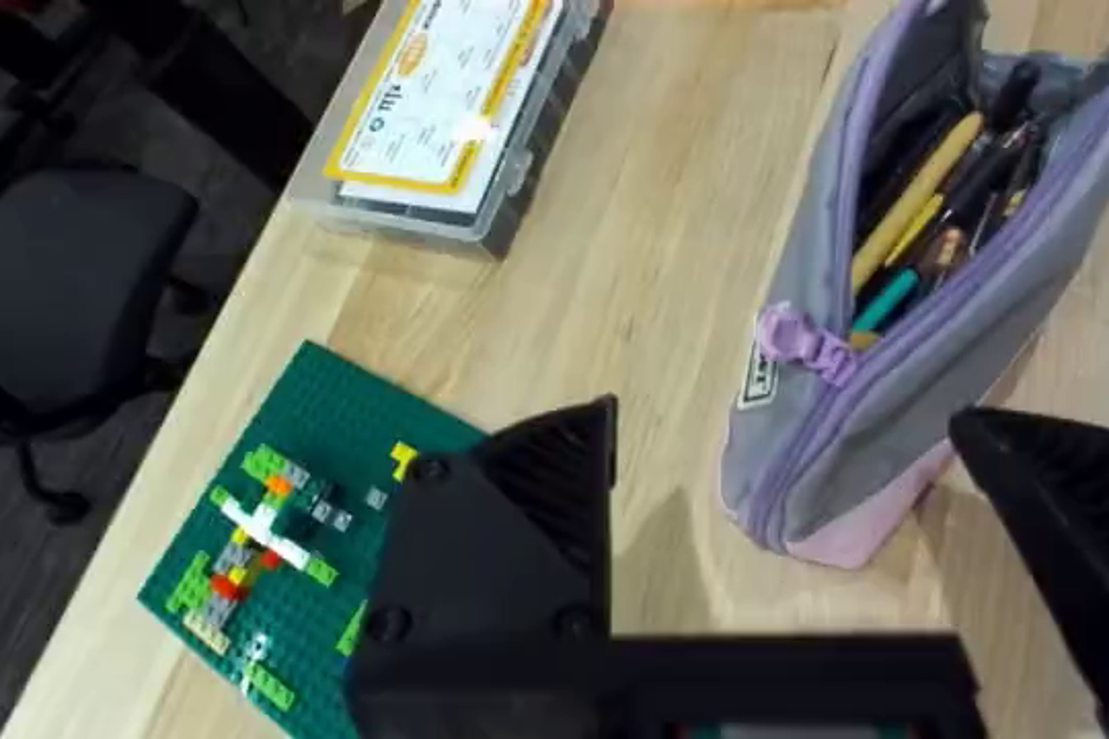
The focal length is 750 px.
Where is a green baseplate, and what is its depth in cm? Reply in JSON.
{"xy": [331, 419], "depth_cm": 39.8}
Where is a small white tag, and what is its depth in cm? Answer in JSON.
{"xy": [760, 368], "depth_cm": 27.2}
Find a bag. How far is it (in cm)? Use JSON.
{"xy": [838, 450], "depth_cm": 25.1}
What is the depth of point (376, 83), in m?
0.44
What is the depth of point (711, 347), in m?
0.35
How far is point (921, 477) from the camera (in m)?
0.29
